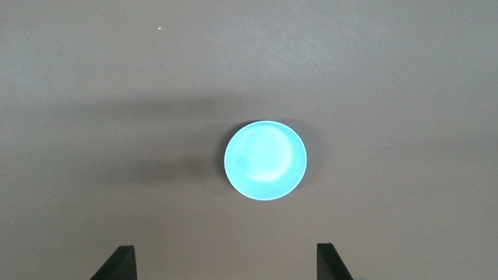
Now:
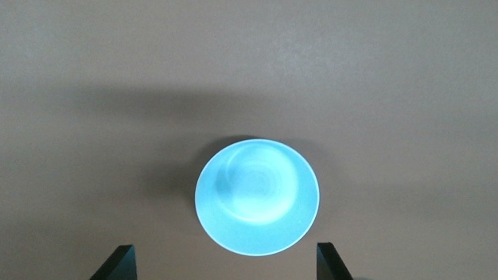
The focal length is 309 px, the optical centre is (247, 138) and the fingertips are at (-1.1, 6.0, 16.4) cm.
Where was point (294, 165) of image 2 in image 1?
[288, 137]
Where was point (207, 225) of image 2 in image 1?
[233, 183]
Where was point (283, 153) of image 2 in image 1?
[280, 129]
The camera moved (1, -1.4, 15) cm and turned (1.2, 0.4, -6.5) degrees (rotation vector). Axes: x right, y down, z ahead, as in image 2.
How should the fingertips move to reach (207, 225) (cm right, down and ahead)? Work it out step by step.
Same point in image 1: (233, 183)
Lens distortion: small
With the camera's turn undone = (233, 183) rotated by (-1.2, -0.4, 6.5) degrees = (225, 188)
Disparity in y = 188 - 225 = -37 px
Pixels from centre = 188 - 138 = 50 px
Depth = (focal length * move down - pixels from centre * move ahead) / disparity = (309 * (-1.4) - 50 * 15) / (-37) = (-432.6 - 750) / (-37) = -1182.6 / (-37) = 32.0 cm
Right of the camera = (x - centre x) * depth / focal length = (207 - 247) * 32.0 / 309 = -4.1 cm
Down from the camera = (y - centre y) * depth / focal length = (225 - 138) * 32.0 / 309 = 9.0 cm
From the fingertips = (right, down, depth) - fingertips = (-4.1, 9.0, 32.0) - (-1.1, 6.0, 16.4) = (-3.0, 3.0, 15.6) cm
If I closed now, would that point be between the fingertips? no
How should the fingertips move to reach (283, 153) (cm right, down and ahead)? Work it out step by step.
Same point in image 1: (280, 129)
Lens distortion: small
With the camera's turn undone = (280, 129) rotated by (-1.2, -0.4, 6.5) degrees = (278, 139)
Disparity in y = 139 - 153 = -14 px
Pixels from centre = 139 - 138 = 1 px
Depth = (focal length * move down - pixels from centre * move ahead) / disparity = (309 * (-1.4) - 1 * 15) / (-14) = (-432.6 - 15) / (-14) = -447.6 / (-14) = 32.0 cm
Right of the camera = (x - centre x) * depth / focal length = (283 - 247) * 32.0 / 309 = 3.7 cm
Down from the camera = (y - centre y) * depth / focal length = (153 - 138) * 32.0 / 309 = 1.6 cm
From the fingertips = (right, down, depth) - fingertips = (3.7, 1.6, 32.0) - (-1.1, 6.0, 16.4) = (4.8, -4.4, 15.6) cm
If I closed now, would that point be between the fingertips? no
